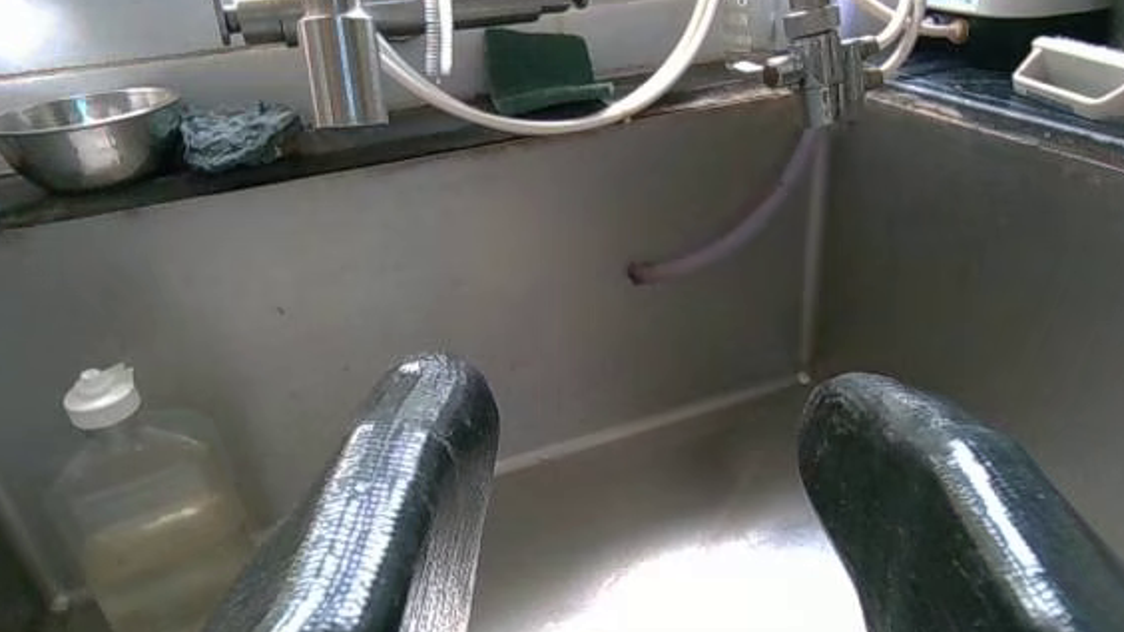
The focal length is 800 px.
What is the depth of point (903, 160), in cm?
46.1
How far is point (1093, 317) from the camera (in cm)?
37.2
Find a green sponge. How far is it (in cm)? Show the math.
Position in the image: (541, 70)
Endpoints: (487, 75), (589, 58)
Size in pixels = sqrt((589 - 487)**2 + (75 - 58)**2) = 103 px
Physical size ~ 6.3 cm
Distance from the camera = focal length * physical size / size in pixels = 800 * 6.3 / 103 = 48.9 cm
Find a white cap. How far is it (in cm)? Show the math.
Position in the image: (102, 399)
Endpoints: (94, 370), (108, 426)
Size in pixels = sqrt((108 - 94)**2 + (426 - 370)**2) = 58 px
Physical size ~ 2.7 cm
Distance from the camera = focal length * physical size / size in pixels = 800 * 2.7 / 58 = 37.2 cm
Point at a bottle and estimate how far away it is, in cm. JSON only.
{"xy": [146, 503], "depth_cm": 38.2}
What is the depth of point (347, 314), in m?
0.457
